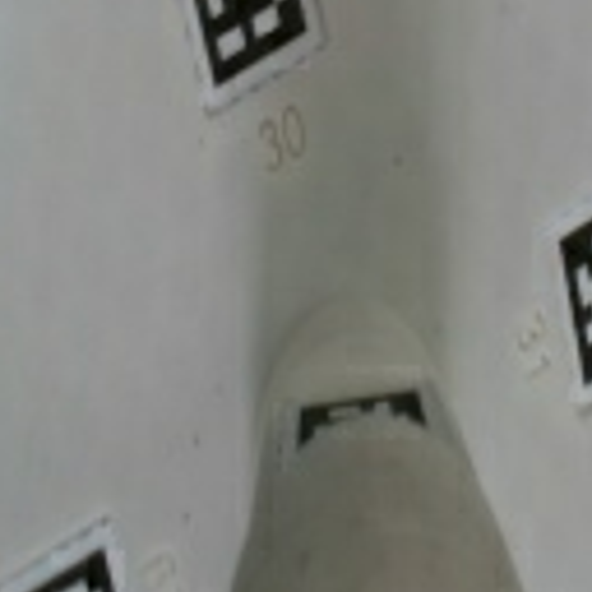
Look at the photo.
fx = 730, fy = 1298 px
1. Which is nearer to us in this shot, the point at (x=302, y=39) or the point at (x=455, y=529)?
point at (x=455, y=529)
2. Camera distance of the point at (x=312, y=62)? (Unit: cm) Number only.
15.1
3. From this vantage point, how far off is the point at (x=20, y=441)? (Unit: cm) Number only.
15.8
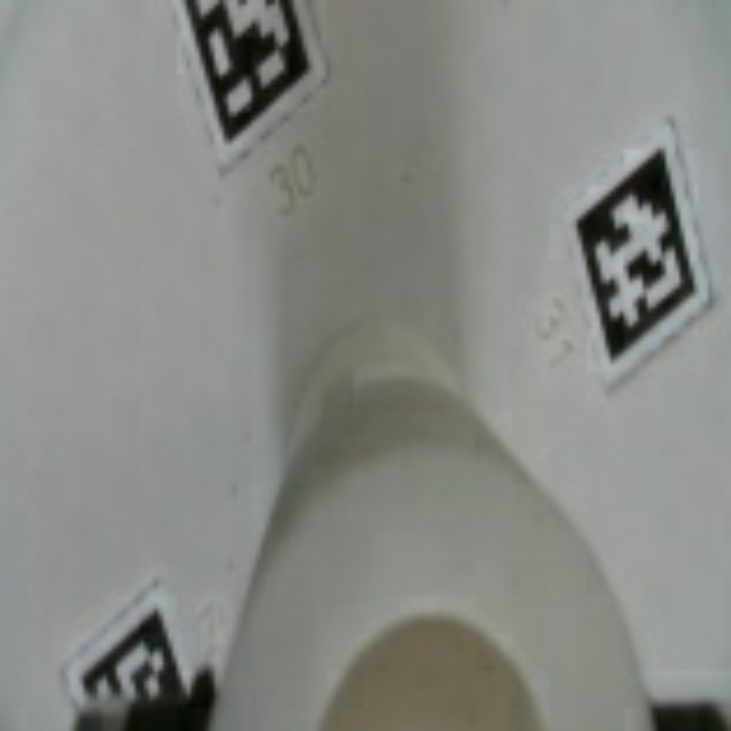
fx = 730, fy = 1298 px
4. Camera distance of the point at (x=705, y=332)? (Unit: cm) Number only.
16.1
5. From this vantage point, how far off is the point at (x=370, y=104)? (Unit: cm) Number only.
15.5
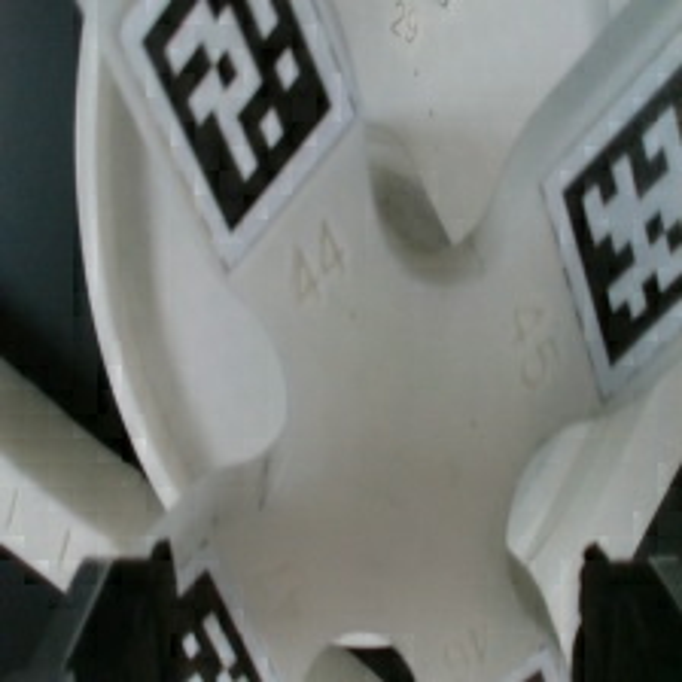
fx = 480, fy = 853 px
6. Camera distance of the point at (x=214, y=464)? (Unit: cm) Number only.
20.0
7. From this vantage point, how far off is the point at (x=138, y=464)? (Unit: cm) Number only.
20.5
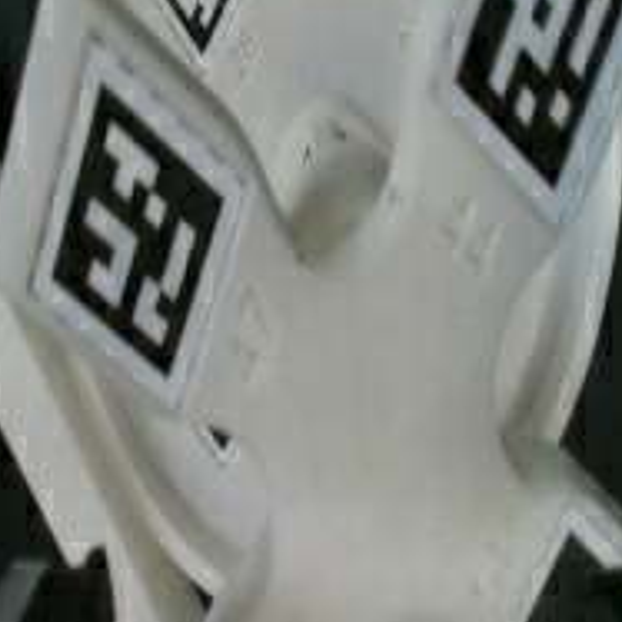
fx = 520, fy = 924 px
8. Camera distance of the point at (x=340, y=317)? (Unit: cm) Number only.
8.8
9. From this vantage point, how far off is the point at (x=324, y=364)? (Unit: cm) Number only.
8.9
